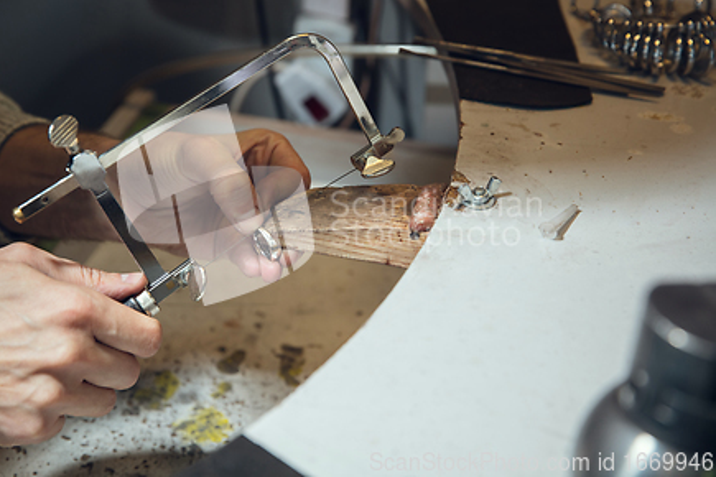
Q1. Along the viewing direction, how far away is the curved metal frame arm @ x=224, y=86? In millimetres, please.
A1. Roughly 374 millimetres.

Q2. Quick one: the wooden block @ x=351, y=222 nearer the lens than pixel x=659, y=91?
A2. Yes.

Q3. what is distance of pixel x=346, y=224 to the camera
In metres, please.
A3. Roughly 0.399 metres.

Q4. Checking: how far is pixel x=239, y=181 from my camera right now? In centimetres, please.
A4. Roughly 42.5 centimetres.

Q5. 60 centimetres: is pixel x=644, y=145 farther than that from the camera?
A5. No.

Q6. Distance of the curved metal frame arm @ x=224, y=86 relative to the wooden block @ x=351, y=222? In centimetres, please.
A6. Roughly 9.0 centimetres.

